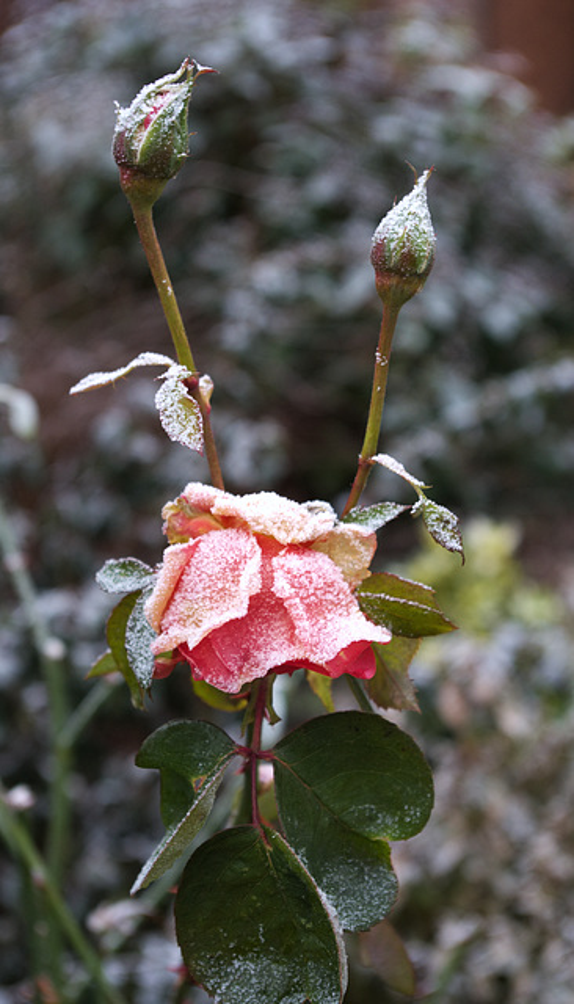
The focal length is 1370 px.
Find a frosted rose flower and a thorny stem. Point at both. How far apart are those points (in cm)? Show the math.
Frosted rose flower: at (262, 590), depth ≈ 38.7 cm
Thorny stem: at (174, 325), depth ≈ 40.7 cm
Offset across the image ≈ 8.2 cm
Depth offset = 40.7 − 38.7 = 2.0 cm
Distance = √(offset across the image² + depth offset²) = √(8.2² + 2.0²) = 8.4 cm
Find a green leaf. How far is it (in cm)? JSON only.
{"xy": [352, 807], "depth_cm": 40.6}
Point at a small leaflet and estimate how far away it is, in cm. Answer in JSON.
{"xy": [121, 372], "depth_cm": 41.0}
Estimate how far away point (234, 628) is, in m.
0.381
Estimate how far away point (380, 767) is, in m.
0.411
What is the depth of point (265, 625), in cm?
38.2
